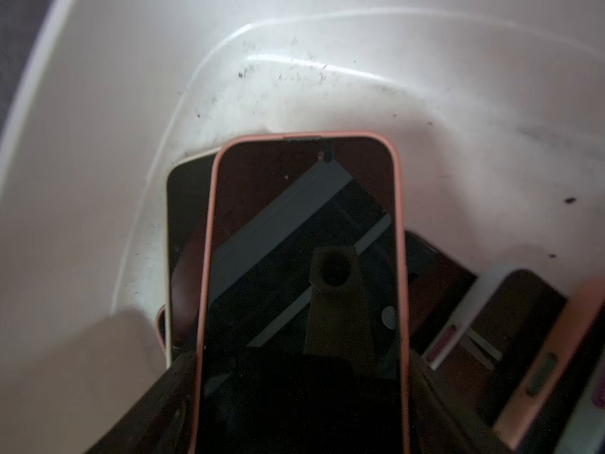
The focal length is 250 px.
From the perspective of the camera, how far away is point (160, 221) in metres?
0.176

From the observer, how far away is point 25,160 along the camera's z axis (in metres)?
0.112

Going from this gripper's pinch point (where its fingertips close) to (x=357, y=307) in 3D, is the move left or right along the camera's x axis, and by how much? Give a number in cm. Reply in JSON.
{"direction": "right", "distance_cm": 2.2}

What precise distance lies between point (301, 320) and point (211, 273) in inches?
1.49

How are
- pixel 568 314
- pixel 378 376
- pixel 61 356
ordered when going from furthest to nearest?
pixel 61 356 > pixel 568 314 > pixel 378 376

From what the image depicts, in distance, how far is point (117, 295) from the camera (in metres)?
0.178

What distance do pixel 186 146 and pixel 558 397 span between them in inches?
9.10

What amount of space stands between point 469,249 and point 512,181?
4.1cm

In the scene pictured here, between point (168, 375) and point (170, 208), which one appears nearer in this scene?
point (168, 375)

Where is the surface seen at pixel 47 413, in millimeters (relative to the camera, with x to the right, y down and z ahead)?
(-140, 95, 135)

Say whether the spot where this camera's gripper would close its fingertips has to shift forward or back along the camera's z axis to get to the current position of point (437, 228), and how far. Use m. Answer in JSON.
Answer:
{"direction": "forward", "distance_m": 0.056}

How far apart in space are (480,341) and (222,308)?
0.127 meters

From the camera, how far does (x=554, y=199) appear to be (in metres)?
0.142

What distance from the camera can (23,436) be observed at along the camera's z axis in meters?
0.123

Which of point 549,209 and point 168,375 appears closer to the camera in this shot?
point 168,375

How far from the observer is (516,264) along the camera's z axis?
14.6 centimetres

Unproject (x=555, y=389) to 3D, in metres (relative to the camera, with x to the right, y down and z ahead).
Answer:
(0.112, 0.067, 0.117)

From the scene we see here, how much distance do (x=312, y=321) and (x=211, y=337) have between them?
3.7 centimetres

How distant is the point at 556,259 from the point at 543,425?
0.251 ft

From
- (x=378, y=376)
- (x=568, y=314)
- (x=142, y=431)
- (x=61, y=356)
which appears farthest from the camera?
(x=61, y=356)

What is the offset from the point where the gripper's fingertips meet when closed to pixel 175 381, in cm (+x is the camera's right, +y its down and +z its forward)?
(-3.6, -0.6, -1.8)

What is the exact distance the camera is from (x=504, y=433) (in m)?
0.121

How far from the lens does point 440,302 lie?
139 millimetres

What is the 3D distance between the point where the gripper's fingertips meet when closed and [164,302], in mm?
124

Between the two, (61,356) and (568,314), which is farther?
(61,356)

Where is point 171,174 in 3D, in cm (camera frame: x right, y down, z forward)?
(-8.5, -3.1, 16.1)

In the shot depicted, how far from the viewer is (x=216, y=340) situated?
0.091m
